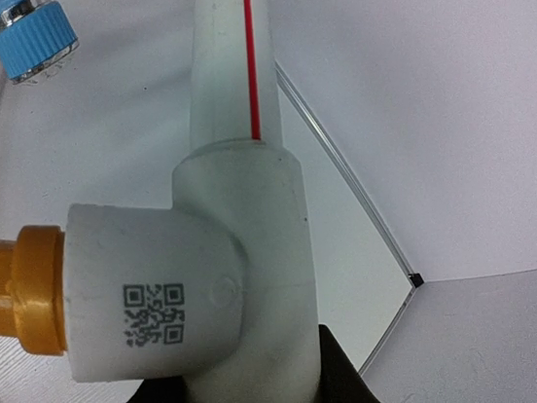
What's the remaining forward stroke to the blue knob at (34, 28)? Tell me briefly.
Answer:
About 6.7 centimetres along the axis.
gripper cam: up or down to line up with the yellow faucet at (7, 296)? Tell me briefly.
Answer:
Up, in its own frame.
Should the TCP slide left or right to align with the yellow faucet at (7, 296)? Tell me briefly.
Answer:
Left, judging by the image.
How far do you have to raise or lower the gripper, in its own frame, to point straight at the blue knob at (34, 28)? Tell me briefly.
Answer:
It's 9.1 centimetres up.
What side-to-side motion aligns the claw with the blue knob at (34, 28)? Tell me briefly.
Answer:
I'd say 9.5 centimetres left.
